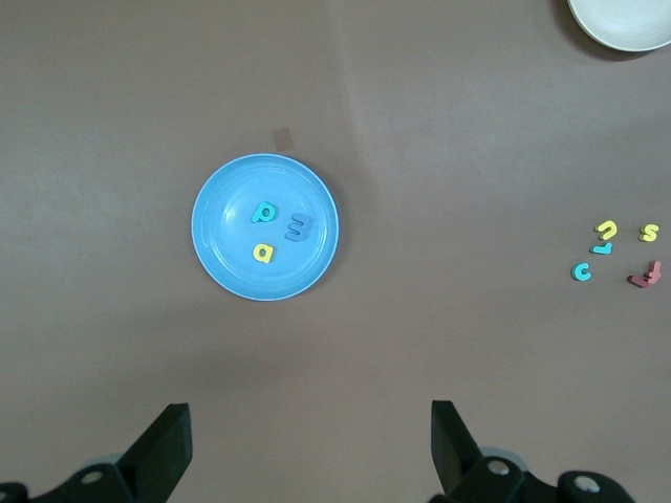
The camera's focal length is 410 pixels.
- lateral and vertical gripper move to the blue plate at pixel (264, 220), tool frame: Left by 9.3 cm, then up by 7.6 cm
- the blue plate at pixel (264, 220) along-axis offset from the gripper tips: 40.5 cm
